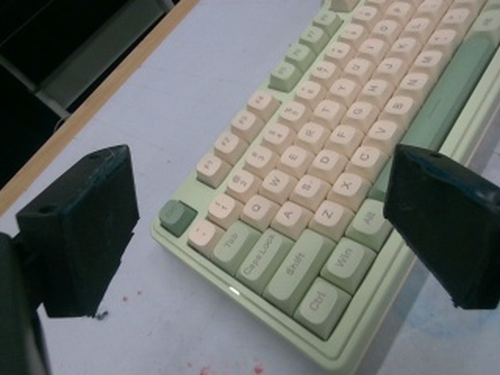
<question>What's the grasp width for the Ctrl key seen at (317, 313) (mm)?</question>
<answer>About 16 millimeters.</answer>
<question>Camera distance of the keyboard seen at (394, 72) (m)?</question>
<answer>The keyboard seen at (394, 72) sits about 0.202 meters away.</answer>
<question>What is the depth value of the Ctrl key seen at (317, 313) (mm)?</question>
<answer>It's roughly 148 millimeters from the lens.</answer>
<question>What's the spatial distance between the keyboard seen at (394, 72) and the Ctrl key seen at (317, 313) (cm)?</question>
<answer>My estimate is 14.7 centimeters.</answer>
